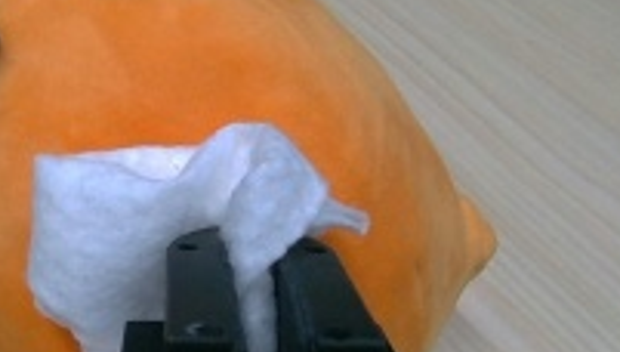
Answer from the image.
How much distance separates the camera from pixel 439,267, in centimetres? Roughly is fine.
13 centimetres.

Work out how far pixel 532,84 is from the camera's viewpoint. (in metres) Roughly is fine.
0.32 metres.

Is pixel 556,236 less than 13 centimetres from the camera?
No.

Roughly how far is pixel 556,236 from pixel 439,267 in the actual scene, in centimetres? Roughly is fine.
14 centimetres.

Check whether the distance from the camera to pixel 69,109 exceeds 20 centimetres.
No.

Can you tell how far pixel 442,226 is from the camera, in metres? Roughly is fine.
0.14 metres.

